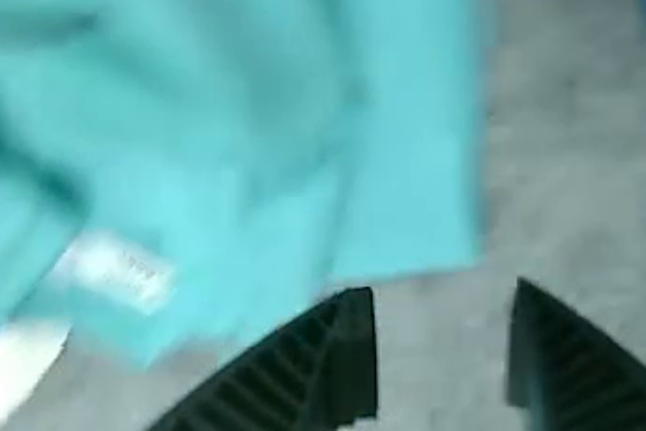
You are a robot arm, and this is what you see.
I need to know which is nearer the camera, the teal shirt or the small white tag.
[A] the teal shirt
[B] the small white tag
[A]
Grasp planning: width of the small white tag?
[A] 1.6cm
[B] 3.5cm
[A]
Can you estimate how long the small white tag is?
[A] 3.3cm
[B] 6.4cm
[A]
